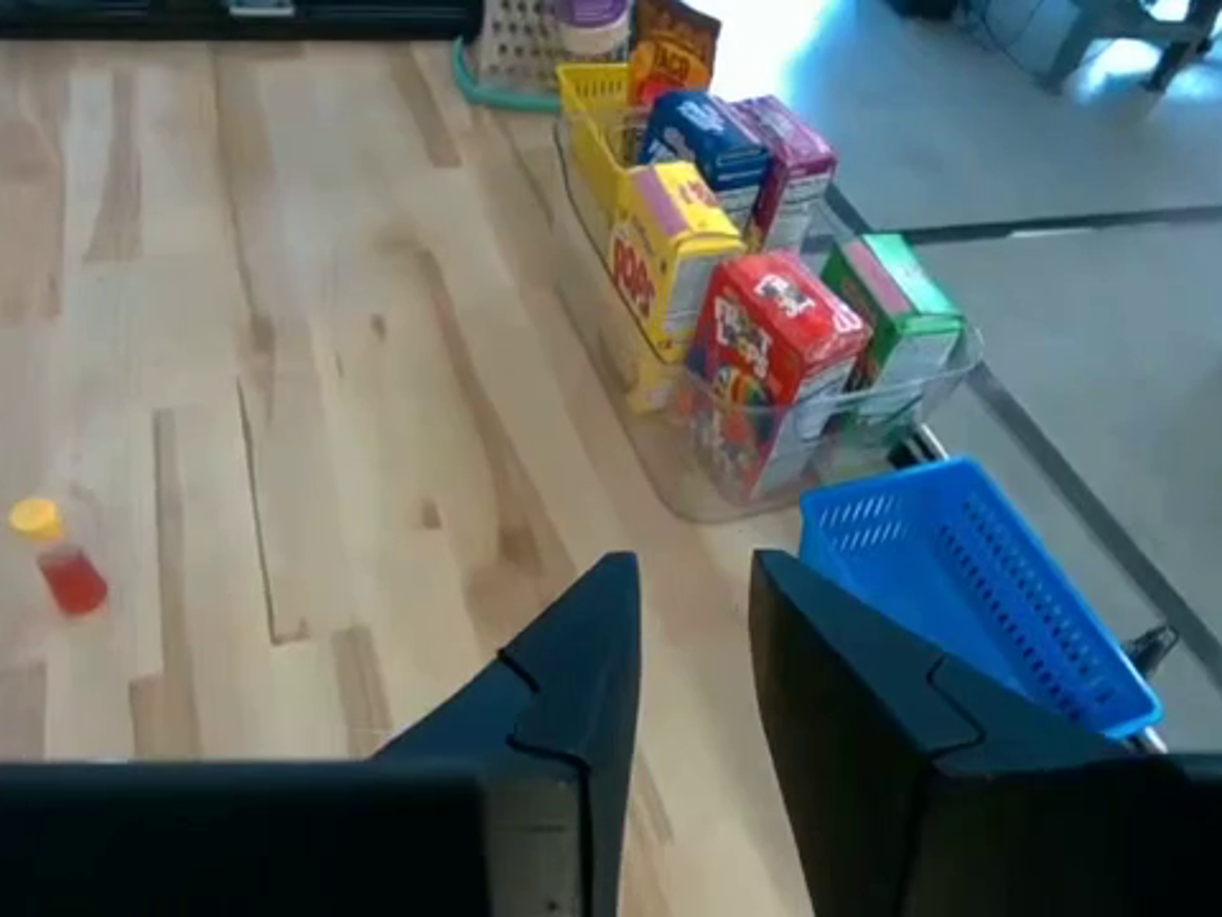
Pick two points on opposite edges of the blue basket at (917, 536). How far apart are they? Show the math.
Actual size ≈ 15.6 cm
Edges: (845, 484), (1140, 675)
Apparent size = √((1140 − 845)² + (675 − 484)²) = 351 px
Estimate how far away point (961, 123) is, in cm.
280.2
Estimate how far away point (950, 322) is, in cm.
41.0
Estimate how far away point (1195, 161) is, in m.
2.901
